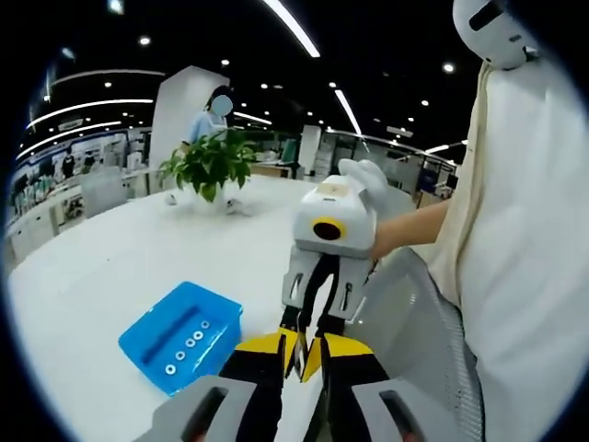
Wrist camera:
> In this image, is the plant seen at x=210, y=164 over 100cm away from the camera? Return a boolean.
False
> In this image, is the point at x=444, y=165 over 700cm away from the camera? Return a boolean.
False
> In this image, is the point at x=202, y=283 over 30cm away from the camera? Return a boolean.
True
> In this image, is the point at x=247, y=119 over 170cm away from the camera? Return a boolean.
True
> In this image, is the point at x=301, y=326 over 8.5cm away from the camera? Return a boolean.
True
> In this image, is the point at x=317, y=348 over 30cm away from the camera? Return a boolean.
False
